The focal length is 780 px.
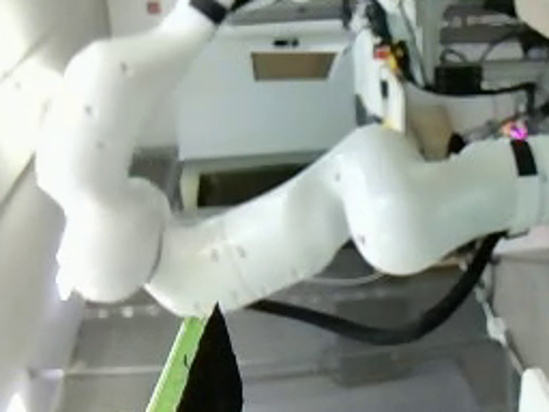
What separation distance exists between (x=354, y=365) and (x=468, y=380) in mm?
640

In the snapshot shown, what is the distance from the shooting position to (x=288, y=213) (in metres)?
0.852

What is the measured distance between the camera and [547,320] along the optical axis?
11.523ft

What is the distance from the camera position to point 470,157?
0.874 m

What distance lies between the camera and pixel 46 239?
432.9cm

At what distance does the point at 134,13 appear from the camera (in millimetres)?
5650

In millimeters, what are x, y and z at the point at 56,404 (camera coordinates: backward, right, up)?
(-3746, -1095, -984)

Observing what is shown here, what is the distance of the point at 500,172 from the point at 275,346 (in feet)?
12.304

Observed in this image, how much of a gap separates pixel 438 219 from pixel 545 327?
116.45 inches

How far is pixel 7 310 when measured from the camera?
3.682 metres

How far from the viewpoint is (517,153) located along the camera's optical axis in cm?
87.7

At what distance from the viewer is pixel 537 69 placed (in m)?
2.378

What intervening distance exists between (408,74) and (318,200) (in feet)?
5.645

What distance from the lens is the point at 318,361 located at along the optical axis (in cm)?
441.6

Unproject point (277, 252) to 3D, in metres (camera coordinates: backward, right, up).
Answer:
(-0.852, 0.002, -0.050)

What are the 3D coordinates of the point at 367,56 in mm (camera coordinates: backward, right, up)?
(-2828, 335, 542)
